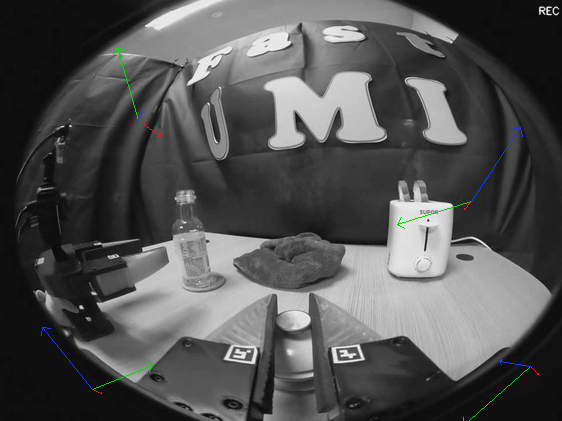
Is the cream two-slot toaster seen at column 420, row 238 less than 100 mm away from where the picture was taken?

No

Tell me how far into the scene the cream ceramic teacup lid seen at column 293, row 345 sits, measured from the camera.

Maybe 89 mm.

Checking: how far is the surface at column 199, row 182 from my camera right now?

Approximately 758 mm.

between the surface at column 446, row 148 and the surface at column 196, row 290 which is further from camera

The surface at column 446, row 148, I'd say.

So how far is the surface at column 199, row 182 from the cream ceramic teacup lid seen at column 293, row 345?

Roughly 794 mm in a straight line.

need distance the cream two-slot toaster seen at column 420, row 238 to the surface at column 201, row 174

They're about 794 mm apart.

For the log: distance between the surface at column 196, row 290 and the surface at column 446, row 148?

I'd say 781 mm.

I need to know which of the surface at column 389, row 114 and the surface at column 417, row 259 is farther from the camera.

That's the surface at column 389, row 114.

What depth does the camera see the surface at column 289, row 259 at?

396 mm from the camera.

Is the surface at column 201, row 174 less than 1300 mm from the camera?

Yes

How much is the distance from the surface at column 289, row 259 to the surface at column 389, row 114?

About 574 mm.

